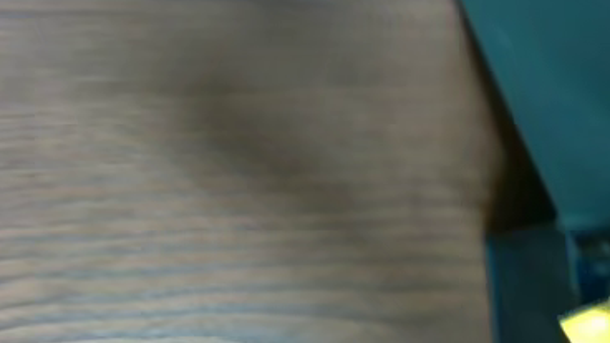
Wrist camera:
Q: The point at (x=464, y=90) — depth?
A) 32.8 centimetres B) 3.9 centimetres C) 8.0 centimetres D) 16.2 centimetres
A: A) 32.8 centimetres
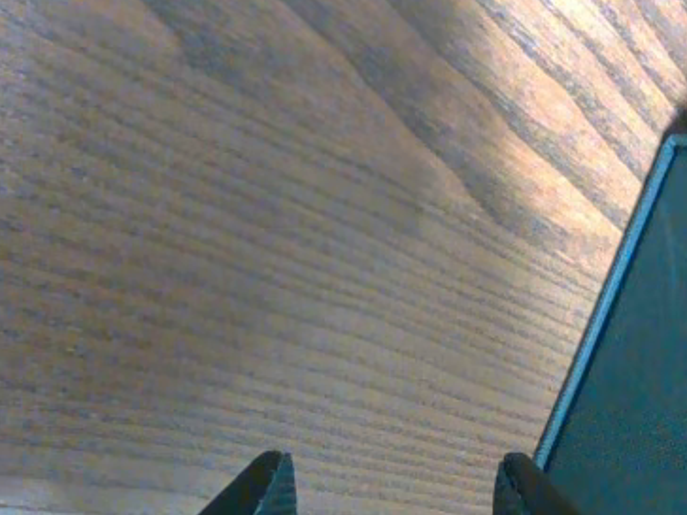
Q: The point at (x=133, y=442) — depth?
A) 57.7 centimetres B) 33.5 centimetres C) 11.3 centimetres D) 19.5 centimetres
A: C) 11.3 centimetres
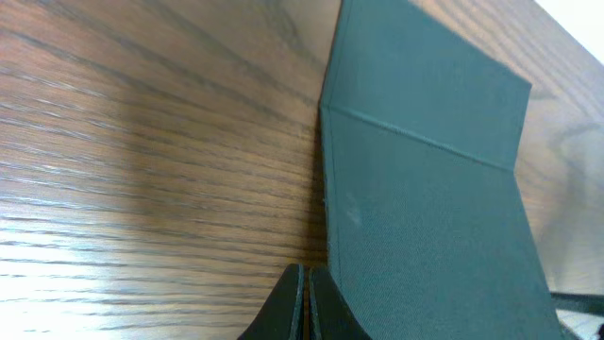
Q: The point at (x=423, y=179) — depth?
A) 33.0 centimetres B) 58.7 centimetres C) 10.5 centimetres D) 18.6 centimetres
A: D) 18.6 centimetres
